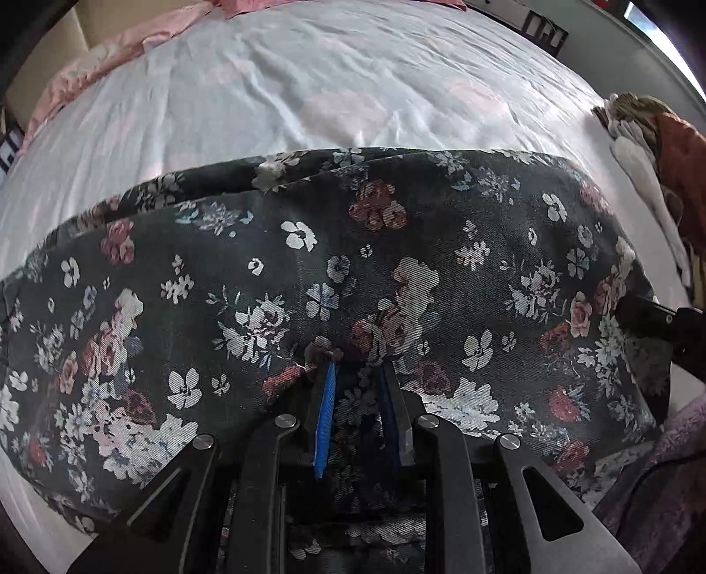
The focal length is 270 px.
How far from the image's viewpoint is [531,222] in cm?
11.4

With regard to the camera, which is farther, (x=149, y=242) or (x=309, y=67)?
(x=309, y=67)

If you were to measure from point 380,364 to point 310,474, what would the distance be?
0.058 metres

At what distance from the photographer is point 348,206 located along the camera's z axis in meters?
0.121

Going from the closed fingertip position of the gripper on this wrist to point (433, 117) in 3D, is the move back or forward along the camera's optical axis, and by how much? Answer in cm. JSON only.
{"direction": "forward", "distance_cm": 4.8}

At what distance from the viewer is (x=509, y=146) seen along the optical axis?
17.2cm

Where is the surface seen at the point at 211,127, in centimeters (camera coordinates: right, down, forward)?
(-11.8, -14.4, 17.2)

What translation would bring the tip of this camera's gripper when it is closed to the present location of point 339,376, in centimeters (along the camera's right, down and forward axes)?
(-0.5, -0.3, -2.0)

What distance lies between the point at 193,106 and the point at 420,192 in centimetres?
24.5

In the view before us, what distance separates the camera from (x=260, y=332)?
0.107 m

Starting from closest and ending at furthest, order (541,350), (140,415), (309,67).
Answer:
(140,415) → (541,350) → (309,67)

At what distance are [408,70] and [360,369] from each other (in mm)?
291

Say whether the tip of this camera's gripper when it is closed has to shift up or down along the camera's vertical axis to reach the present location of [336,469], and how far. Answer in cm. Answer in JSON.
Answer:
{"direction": "down", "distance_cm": 3.6}

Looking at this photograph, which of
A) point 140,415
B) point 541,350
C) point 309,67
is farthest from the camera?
point 309,67

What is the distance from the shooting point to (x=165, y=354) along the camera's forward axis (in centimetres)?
9.7

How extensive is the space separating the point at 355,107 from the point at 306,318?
0.176 metres

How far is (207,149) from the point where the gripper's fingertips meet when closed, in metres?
0.188

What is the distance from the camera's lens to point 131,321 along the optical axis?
3.85 inches

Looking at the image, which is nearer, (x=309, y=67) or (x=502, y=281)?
(x=502, y=281)

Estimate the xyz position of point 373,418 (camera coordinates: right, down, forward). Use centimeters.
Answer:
(0.8, 4.9, 10.5)

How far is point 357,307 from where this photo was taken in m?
0.114

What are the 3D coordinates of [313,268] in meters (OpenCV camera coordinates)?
(-0.017, -0.014, 0.116)

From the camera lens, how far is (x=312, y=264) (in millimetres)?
116

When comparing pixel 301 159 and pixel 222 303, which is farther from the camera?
pixel 301 159

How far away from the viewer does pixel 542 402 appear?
0.364ft

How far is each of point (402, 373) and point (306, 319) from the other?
46mm
